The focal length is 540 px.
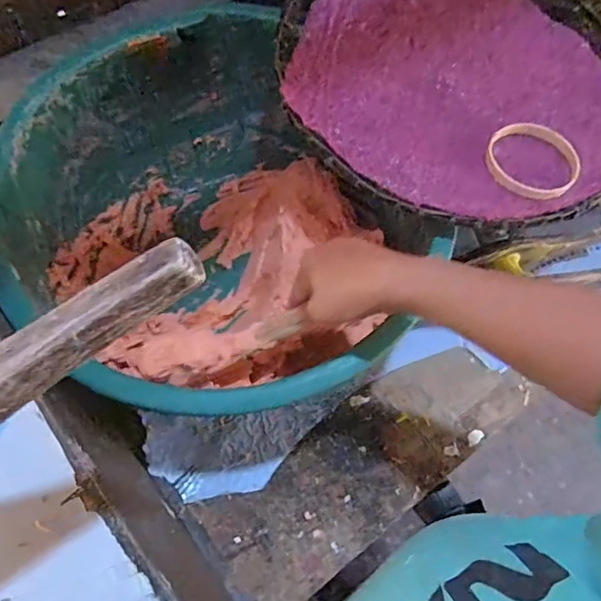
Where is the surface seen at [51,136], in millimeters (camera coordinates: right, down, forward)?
(-256, -168, 589)

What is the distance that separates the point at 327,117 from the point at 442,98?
5.18 inches

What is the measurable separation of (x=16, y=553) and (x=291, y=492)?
299mm

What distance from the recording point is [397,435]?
24.31 inches

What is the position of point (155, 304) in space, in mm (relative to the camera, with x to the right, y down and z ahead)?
(-47, 2, 181)

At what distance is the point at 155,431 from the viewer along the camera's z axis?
624 millimetres

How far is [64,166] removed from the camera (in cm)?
61.7

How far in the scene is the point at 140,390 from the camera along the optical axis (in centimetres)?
46.1

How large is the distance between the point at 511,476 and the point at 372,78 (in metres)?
1.058

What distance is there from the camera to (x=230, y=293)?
69.7 cm

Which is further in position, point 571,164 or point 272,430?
point 272,430

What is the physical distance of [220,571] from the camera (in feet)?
1.821

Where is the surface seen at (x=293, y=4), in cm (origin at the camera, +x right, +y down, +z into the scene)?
(-0.6, -31.4, 60.3)

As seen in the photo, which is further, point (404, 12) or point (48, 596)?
point (404, 12)

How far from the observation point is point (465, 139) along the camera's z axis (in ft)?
1.778

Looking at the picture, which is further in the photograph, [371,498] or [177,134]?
[177,134]

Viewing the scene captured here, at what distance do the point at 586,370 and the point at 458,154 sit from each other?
0.276 m

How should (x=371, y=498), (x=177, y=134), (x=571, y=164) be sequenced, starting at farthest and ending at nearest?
(x=177, y=134) → (x=371, y=498) → (x=571, y=164)

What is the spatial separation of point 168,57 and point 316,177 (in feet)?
0.687

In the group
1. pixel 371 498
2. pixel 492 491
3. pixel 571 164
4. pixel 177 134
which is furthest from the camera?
pixel 492 491

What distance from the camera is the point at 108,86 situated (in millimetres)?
614

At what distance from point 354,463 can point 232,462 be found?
13.8 cm

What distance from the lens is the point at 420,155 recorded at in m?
0.524
